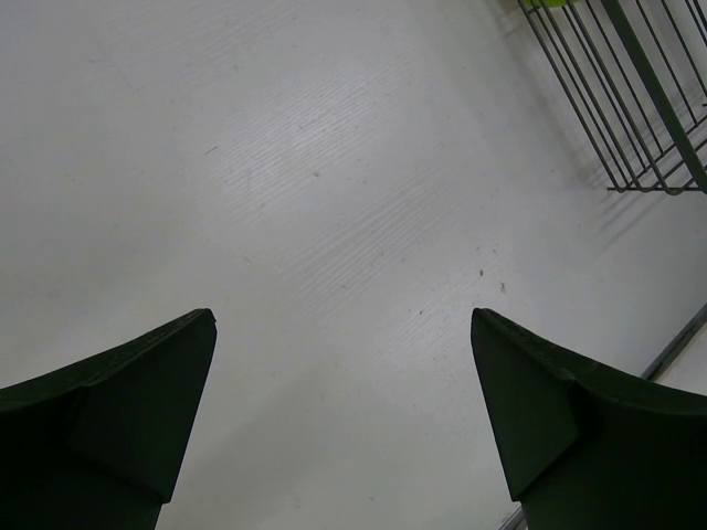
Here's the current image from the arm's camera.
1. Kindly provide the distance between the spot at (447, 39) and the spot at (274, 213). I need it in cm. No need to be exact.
roughly 22 centimeters
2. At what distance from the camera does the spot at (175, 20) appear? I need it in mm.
roughly 317 millimeters
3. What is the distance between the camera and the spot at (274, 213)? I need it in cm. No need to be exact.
roughly 34 centimeters
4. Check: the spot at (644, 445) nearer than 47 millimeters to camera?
no
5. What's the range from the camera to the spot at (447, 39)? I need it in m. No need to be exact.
roughly 0.39 meters
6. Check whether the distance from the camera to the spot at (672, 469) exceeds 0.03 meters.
yes
